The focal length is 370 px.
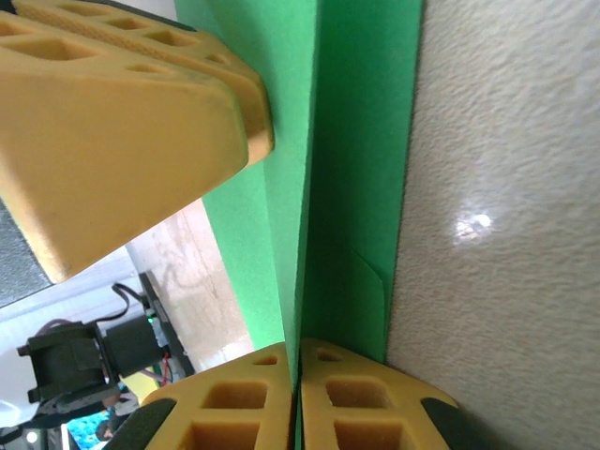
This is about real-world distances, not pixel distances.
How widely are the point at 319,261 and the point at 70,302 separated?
2.563 ft

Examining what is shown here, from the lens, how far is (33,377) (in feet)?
1.172

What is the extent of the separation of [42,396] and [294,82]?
0.422m

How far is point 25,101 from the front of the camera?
4.9 cm

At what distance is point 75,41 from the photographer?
0.200 feet

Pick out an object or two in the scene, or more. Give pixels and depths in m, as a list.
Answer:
- paper [356, 187]: 0.065 m

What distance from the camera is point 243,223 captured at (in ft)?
0.372

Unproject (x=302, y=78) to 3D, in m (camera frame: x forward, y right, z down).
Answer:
(0.060, 0.001, -0.024)

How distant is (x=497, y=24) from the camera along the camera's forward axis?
0.128 feet

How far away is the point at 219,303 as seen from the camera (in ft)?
0.613

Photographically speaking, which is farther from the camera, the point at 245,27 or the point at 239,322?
the point at 239,322

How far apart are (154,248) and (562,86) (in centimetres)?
35.8

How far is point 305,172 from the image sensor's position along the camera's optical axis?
0.063 metres

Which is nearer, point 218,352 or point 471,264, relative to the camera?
point 471,264

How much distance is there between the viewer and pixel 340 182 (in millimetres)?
68

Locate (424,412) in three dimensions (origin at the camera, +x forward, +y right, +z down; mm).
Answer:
(60, 21, 31)

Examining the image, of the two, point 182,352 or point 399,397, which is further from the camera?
point 182,352

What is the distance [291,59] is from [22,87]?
0.039 m
